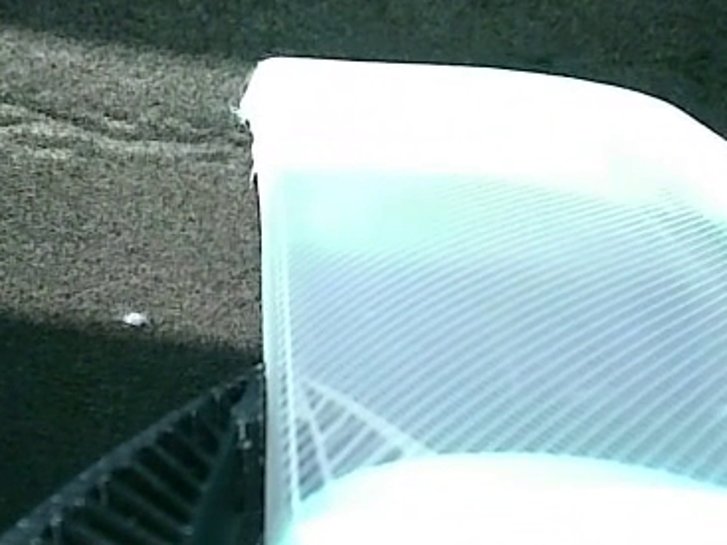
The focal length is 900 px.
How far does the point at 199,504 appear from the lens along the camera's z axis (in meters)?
0.108

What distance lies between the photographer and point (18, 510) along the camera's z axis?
262 millimetres

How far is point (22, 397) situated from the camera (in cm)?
25.6

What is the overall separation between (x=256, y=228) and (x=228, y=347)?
3.6 centimetres

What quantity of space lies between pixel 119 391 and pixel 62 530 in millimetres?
166

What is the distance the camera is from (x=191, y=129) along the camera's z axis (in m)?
0.250

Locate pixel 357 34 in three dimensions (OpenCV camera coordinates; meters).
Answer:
(-0.002, -0.066, 0.250)

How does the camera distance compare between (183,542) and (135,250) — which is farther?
(135,250)

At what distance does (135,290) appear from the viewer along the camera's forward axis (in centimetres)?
25.4

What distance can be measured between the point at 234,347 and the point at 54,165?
7.2cm

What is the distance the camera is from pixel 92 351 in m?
0.256

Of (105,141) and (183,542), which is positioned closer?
(183,542)

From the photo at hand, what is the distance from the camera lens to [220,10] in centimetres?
24.4

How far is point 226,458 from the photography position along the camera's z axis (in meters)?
0.118

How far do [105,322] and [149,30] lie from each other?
0.270 feet

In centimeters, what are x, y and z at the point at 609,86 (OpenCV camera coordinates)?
(7.0, -5.3, 26.0)

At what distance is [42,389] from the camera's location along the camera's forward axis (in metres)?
0.256

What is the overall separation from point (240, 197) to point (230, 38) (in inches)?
1.72

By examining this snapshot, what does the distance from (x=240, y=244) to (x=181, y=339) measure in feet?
0.107

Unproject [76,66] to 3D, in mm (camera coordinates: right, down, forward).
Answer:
(-78, -56, 241)
